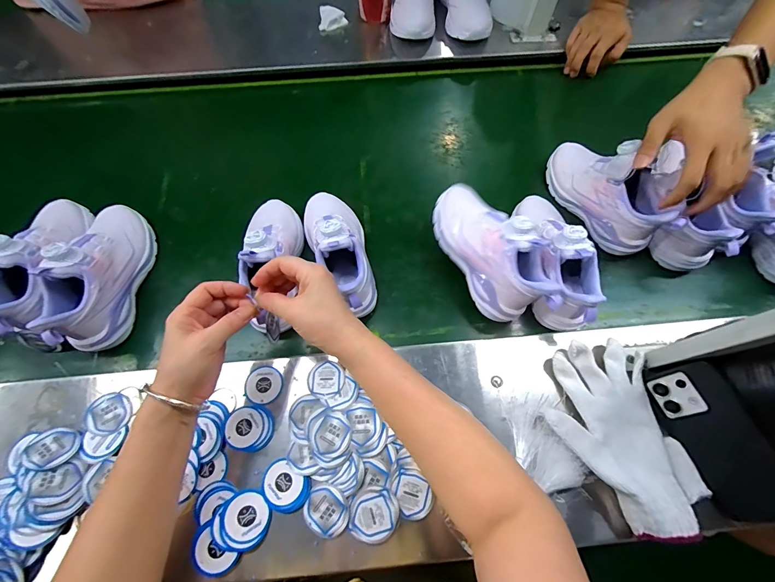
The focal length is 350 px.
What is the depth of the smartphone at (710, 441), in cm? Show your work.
Edge pixels: (668, 368), (774, 522)
Actual size across the line of sight ~ 20.7 cm
Apparent size = sqrt((774 - 668)**2 + (522 - 368)**2) = 187 px
Distance from the camera = focal length * actual size / apparent size = 350 * 20.7 / 187 = 38.7 cm
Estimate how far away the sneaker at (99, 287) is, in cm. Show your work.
Edge pixels: (123, 205), (75, 349)
Actual size across the line of sight ~ 20.4 cm
Apparent size = sqrt((123 - 75)**2 + (349 - 205)**2) = 152 px
Distance from the camera = focal length * actual size / apparent size = 350 * 20.4 / 152 = 47.0 cm
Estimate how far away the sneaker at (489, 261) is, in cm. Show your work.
Edge pixels: (449, 186), (524, 311)
Actual size across the line of sight ~ 19.9 cm
Apparent size = sqrt((524 - 449)**2 + (311 - 186)**2) = 146 px
Distance from the camera = focal length * actual size / apparent size = 350 * 19.9 / 146 = 47.7 cm
